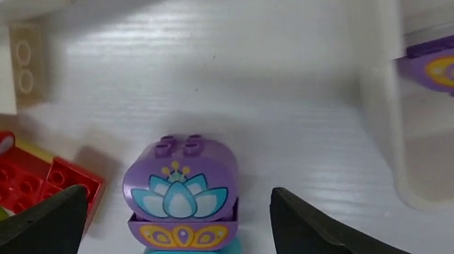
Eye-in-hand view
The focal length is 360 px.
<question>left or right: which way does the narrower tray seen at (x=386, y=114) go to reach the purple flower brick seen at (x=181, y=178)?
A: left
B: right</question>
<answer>A</answer>
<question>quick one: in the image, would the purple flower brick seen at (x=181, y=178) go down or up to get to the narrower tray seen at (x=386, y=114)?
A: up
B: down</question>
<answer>A</answer>
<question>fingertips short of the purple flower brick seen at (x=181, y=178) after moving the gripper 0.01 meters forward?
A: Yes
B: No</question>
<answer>A</answer>
